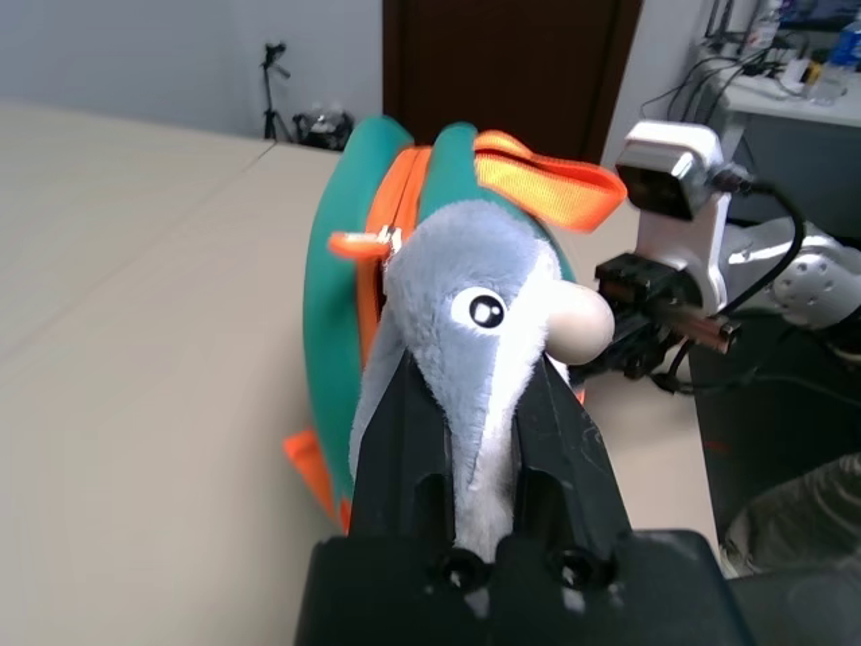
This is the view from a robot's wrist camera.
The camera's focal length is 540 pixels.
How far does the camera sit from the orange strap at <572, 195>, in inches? That's 9.3in.
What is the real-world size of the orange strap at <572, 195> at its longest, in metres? I'd put the orange strap at <572, 195> at 0.066m.
